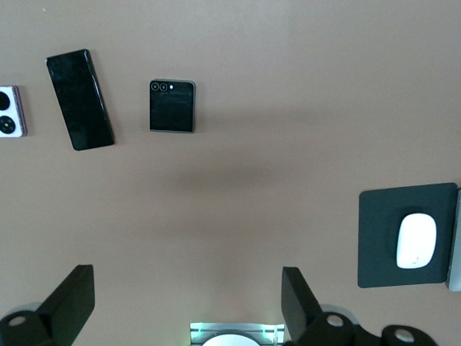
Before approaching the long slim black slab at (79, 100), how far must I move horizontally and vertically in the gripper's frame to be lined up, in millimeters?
left by 200, then up by 117
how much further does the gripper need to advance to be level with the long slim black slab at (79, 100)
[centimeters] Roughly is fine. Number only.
36
